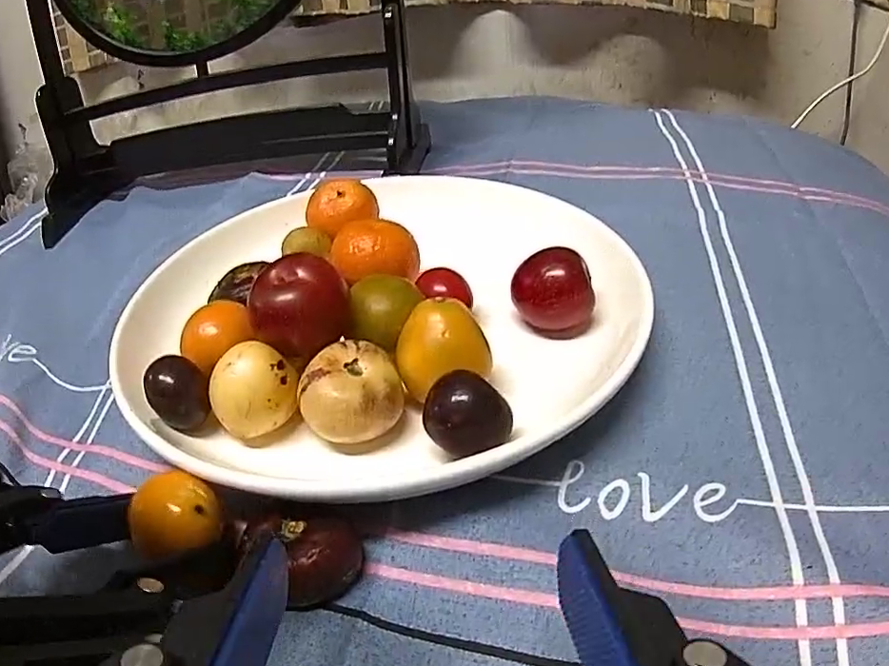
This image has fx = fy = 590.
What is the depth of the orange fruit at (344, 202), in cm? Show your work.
Real span ≈ 4.2 cm
Endpoints: (305, 219), (370, 191)
Span in pixels = √((370 - 305)² + (219 - 191)²) = 71 px
Distance = focal length · real span / span in pixels = 590 · 4.2 / 71 = 34.9 cm
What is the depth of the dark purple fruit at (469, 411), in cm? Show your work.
Real span ≈ 2.7 cm
Endpoints: (437, 444), (493, 388)
Span in pixels = √((493 - 437)² + (444 - 388)²) = 79 px
Distance = focal length · real span / span in pixels = 590 · 2.7 / 79 = 20.2 cm
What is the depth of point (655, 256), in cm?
30.7
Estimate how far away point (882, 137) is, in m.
0.770
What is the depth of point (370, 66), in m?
0.399
